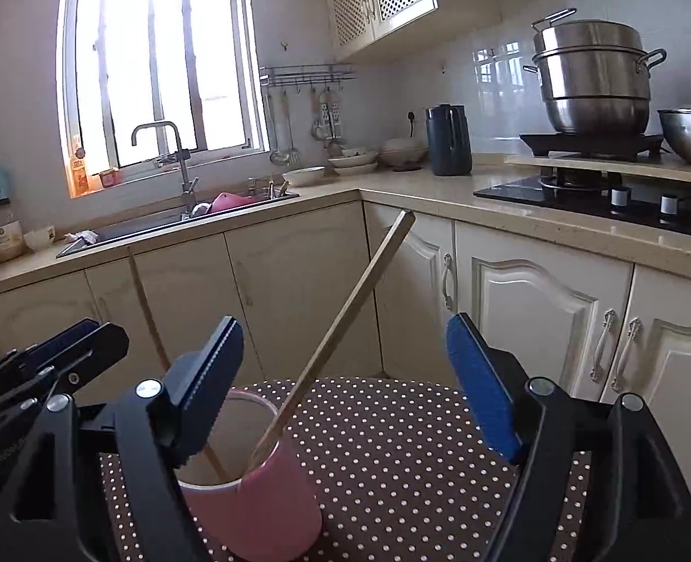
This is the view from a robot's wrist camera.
### From the camera, how far is the point at x=479, y=270? (in meters)
0.701 m, roughly.

### What's the length of the vector from the point at x=479, y=270 to the point at x=522, y=279? (in meters)
Close to 0.117 m.

### is the camera less than 3 m away from the point at x=236, y=55
Yes.

### I need the actual distance from the point at x=526, y=249 to the point at x=513, y=203, not the on-screen one. (in meters)
My estimate is 0.113 m.

### Distance of the point at x=522, y=279 from the lens? (in meters)
It's roughly 0.598 m from the lens.

### Find the distance between the point at x=578, y=188 and the camera. (in meters)
Roughly 0.613 m from the viewpoint.

